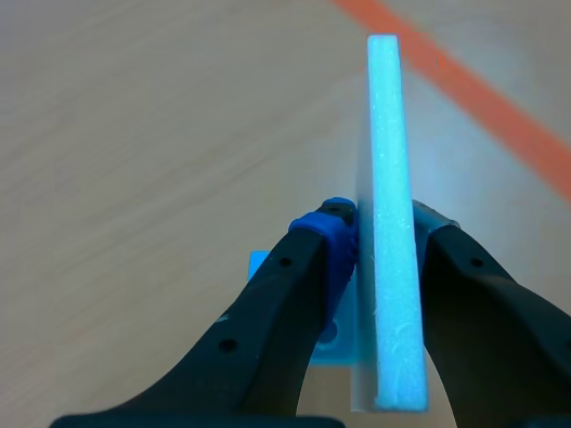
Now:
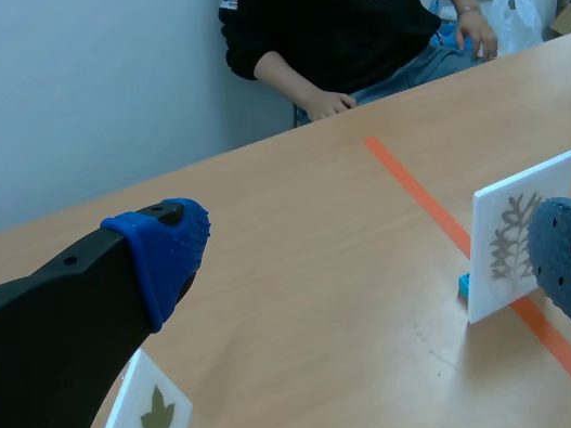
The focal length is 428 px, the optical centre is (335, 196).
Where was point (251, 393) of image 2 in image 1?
out of view
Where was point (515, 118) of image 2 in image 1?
out of view
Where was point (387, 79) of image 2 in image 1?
out of view
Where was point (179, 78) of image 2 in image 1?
out of view
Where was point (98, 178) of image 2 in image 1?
out of view
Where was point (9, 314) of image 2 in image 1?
on the gripper
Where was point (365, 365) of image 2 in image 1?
out of view
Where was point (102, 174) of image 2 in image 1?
out of view
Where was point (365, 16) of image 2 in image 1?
out of view
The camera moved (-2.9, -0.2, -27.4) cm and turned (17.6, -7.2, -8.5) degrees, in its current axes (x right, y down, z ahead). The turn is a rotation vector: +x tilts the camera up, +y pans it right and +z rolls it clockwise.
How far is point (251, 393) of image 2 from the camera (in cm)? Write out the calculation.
Match in image 1: out of view, so can't triangulate
Estimated depth ~ 36.4 cm
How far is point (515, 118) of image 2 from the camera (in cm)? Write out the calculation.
Match in image 1: out of view, so can't triangulate
Estimated depth ~ 60.3 cm
